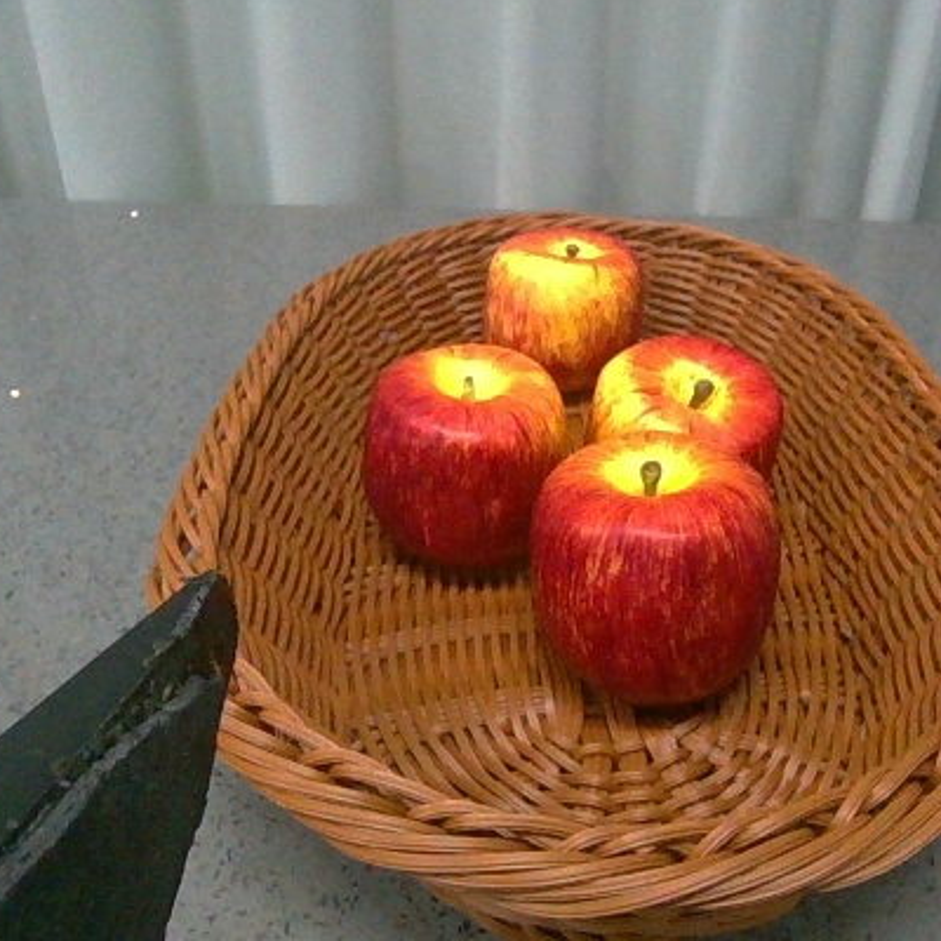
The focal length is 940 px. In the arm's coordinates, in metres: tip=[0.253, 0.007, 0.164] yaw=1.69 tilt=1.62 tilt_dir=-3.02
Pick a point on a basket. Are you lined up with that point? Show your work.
Basket: pixel (881, 732)
Going straight down, the gripper lands: below the image
Gap right in the image ≈ 0.088 m
Gap up in the image ≈ 0.097 m
Image right, in the arm's axes = (cos(yaw), sin(yaw)) = (cos(1.69), sin(1.69)) = (-0.119, 0.993)
Image up, in the arm's axes = (-sin(yaw), cos(yaw)) = (-0.993, -0.119)
Move = gap right × image right + gap up × image up = 0.088 × (-0.119, 0.993) + 0.097 × (-0.993, -0.119) = (-0.107, 0.076) m
Target = tip + move = (0.253, 0.007) + (-0.107, 0.076) = (0.146, 0.083) m
Distance to move = √((-0.107)² + 0.076²) = 0.131 m
Lined up (within 0.02 m)? 0.131 ≥ 0.02, so no
